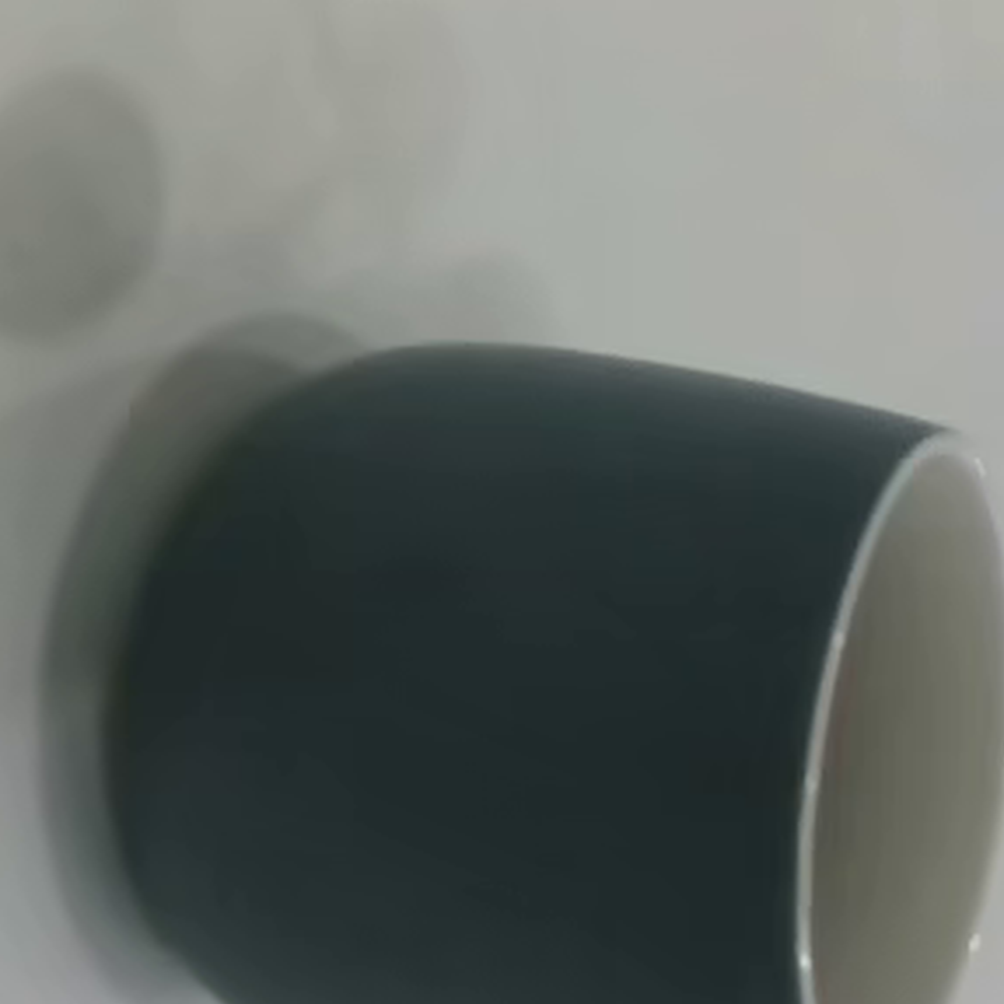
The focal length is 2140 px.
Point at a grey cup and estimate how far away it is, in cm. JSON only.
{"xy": [543, 732], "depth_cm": 23.1}
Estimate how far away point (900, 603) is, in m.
0.282
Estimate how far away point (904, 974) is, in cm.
27.0
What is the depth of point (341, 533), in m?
0.244
